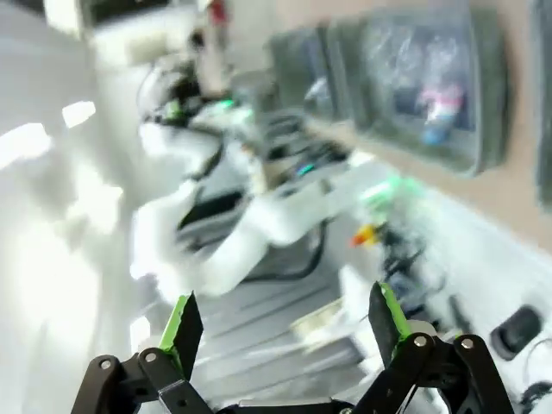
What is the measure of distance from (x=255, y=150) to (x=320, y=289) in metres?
2.256

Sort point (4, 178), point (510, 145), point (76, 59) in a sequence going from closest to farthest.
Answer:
point (510, 145), point (4, 178), point (76, 59)

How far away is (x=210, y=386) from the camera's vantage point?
3048 mm

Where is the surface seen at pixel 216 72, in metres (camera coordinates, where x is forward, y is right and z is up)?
(2.059, -0.418, 1.010)

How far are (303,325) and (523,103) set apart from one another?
9.616 feet

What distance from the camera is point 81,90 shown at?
11.181ft

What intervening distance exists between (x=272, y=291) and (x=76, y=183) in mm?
2730

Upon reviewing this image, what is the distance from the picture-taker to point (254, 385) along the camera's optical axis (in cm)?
299.5

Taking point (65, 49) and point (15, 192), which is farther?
point (65, 49)

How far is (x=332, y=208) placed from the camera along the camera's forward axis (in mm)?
871

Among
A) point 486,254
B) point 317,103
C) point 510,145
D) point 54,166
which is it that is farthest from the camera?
point 54,166

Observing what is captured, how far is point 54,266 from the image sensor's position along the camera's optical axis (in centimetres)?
195.4

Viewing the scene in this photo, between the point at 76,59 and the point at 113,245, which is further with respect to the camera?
the point at 76,59

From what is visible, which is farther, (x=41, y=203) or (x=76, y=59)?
(x=76, y=59)

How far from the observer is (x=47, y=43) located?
266.6 cm

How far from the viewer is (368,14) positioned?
0.409m

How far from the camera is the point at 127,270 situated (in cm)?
319.1

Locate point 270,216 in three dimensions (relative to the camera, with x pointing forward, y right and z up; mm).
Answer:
(836, -12, -5)

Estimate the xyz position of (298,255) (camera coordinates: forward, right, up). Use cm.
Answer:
(444.7, 34.1, -57.7)

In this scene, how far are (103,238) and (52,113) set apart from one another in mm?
1440

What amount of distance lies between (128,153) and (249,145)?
3393 millimetres

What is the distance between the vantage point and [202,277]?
869 millimetres

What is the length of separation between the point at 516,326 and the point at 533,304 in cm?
6.1
